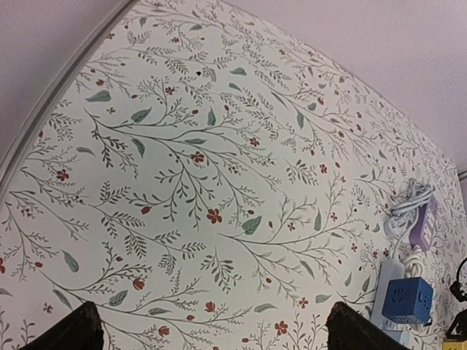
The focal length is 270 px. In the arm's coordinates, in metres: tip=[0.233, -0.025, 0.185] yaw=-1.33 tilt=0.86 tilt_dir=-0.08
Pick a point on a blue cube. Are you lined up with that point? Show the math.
Blue cube: pixel (408, 298)
Going straight down, the gripper lands at: (151, 295)
Offset right in the image ~ 0.339 m
Offset up in the image ~ -0.032 m
Image right, in the arm's axes = (cos(yaw), sin(yaw)) = (cos(-1.33), sin(-1.33)) = (0.238, -0.971)
Image up, in the arm's axes = (-sin(yaw), cos(yaw)) = (0.971, 0.238)
Move = offset right * image right + offset up * image up = 0.339 * (0.238, -0.971) + (-0.032) * (0.971, 0.238) = (0.050, -0.337) m
New position = tip + move = (0.233, -0.025) + (0.050, -0.337) = (0.283, -0.362) m
Length of the move = sqrt(0.050**2 + (-0.337)**2) = 0.341 m
Lined up (within 0.02 m)? 0.341 >= 0.02, so no
